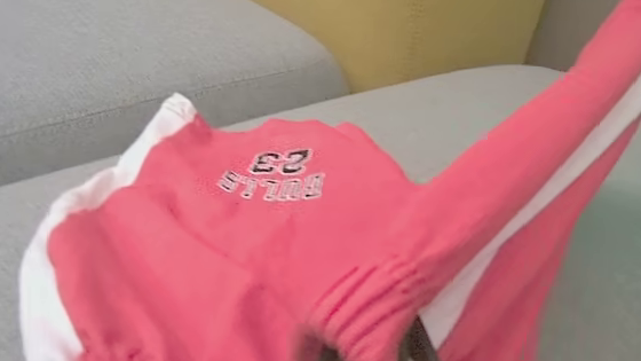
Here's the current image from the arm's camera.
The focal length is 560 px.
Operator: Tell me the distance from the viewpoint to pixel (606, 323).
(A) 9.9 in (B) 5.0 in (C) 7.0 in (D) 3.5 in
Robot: A
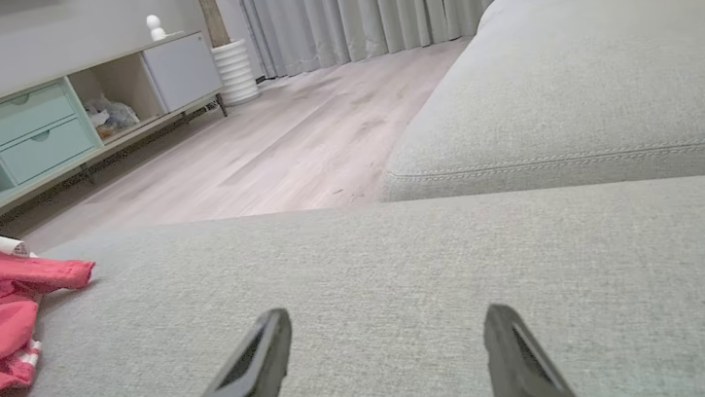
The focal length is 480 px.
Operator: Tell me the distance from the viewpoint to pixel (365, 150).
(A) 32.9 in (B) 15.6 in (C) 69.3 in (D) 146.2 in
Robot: C
